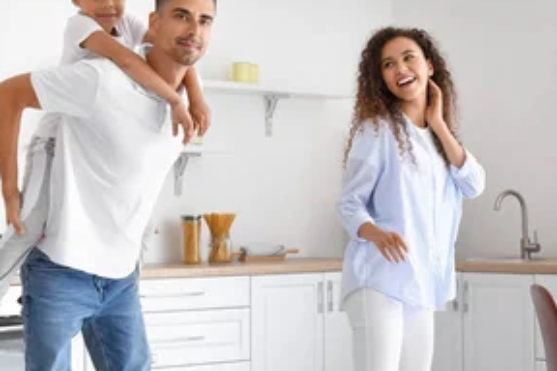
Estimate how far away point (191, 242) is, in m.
6.566
